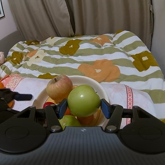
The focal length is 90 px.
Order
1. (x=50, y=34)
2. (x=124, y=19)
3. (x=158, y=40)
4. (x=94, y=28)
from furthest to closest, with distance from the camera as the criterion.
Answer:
(x=50, y=34), (x=94, y=28), (x=124, y=19), (x=158, y=40)

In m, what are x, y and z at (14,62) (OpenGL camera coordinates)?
(-0.864, 0.239, -0.958)

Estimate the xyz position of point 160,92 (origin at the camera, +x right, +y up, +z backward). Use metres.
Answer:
(0.395, -0.059, -0.356)

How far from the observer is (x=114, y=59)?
639 mm

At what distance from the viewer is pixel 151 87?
39.4 centimetres

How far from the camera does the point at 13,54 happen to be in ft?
3.439

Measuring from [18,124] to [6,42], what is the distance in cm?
168.7

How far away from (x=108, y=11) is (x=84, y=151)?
1280 mm

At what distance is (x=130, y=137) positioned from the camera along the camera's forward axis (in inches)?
1.80

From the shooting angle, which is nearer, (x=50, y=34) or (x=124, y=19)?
(x=124, y=19)

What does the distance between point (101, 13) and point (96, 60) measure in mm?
747

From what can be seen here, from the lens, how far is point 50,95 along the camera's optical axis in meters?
0.239

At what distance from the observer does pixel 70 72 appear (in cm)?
64.7

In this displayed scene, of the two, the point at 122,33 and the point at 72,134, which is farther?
the point at 122,33

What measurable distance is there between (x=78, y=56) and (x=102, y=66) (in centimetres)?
25.0

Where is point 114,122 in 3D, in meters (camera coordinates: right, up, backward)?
(0.025, -0.031, -0.065)

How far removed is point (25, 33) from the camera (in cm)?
137.5

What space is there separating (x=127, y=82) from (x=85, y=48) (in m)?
0.470

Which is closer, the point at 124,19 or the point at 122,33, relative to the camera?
the point at 122,33

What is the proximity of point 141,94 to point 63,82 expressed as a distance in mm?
219

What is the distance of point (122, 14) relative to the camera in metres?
0.866

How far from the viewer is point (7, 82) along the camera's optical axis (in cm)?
41.4

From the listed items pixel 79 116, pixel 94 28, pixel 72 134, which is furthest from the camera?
pixel 94 28
